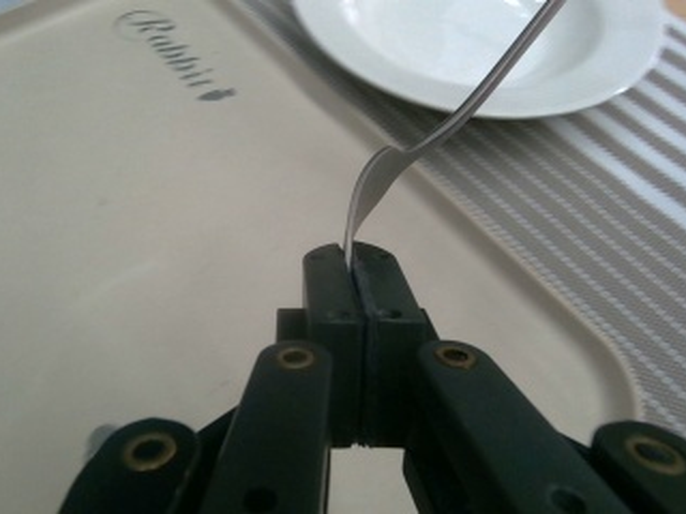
<question>Can you measure pixel (541, 219) to the white plate near (537, 65)?
1: 7.6 in 2: 4.2 in</question>
<answer>2: 4.2 in</answer>
<question>What's the spatial distance between pixel (642, 270) and pixel (472, 333)?
1: 1.9 in 2: 3.7 in</question>
<answer>2: 3.7 in</answer>
<question>closer to camera: the white plate near (537, 65) or pixel (101, 435)?
1: pixel (101, 435) 2: the white plate near (537, 65)</question>
<answer>1: pixel (101, 435)</answer>
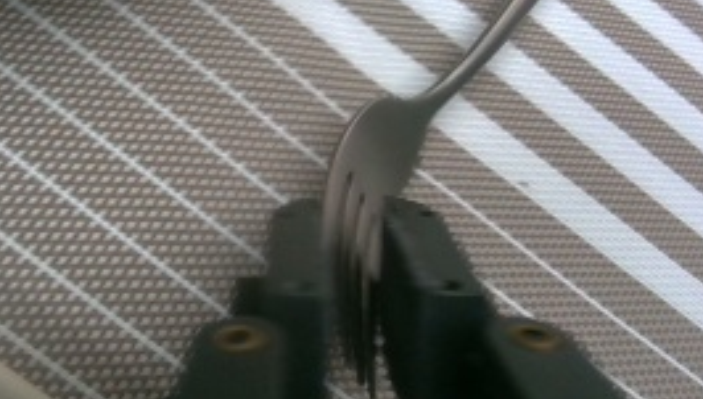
<question>Can you measure the striped placemat near (70, 136) to pixel (207, 149)?
1: 1.0 in 2: 0.5 in</question>
<answer>1: 1.0 in</answer>
<question>What's the spatial distance between the metal fork near (400, 122) and pixel (144, 114)?
1: 4.4 in 2: 2.1 in 3: 3.1 in</question>
<answer>2: 2.1 in</answer>
<question>closer to camera: the striped placemat near (70, 136) or the metal fork near (400, 122)?
1: the metal fork 2: the striped placemat</question>
<answer>2: the striped placemat</answer>
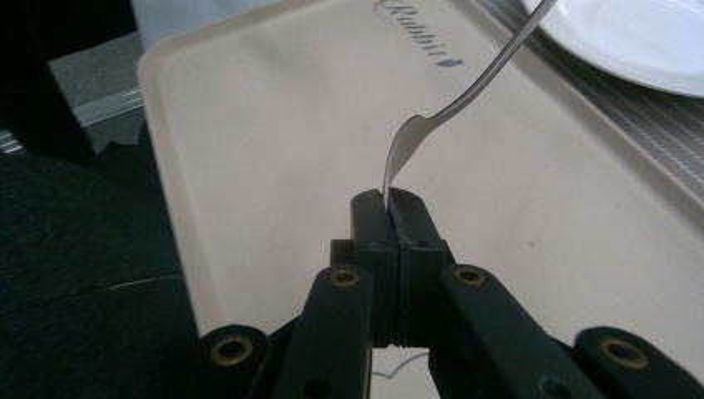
<question>Can you measure the tray near (248, 125) to pixel (663, 381)?
1: 9.7 in 2: 4.5 in</question>
<answer>1: 9.7 in</answer>
<question>What's the spatial distance between pixel (256, 275) and pixel (304, 246)?
1: 2.1 in 2: 1.2 in 3: 3.6 in</question>
<answer>2: 1.2 in</answer>
<question>closer to camera: pixel (221, 295) or pixel (585, 30)?
1: pixel (585, 30) 2: pixel (221, 295)</question>
<answer>2: pixel (221, 295)</answer>
